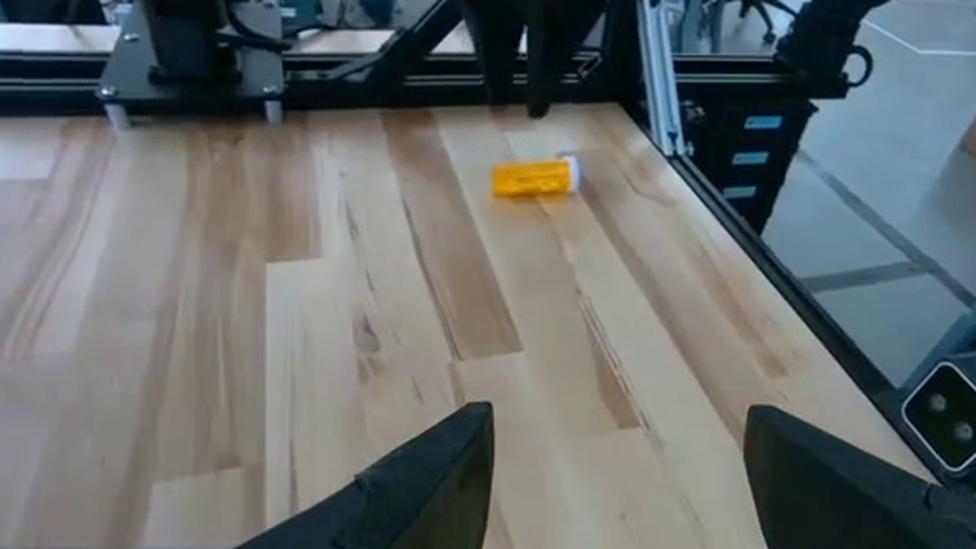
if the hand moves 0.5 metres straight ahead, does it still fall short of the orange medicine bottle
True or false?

False.

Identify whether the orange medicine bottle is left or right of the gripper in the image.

Left.

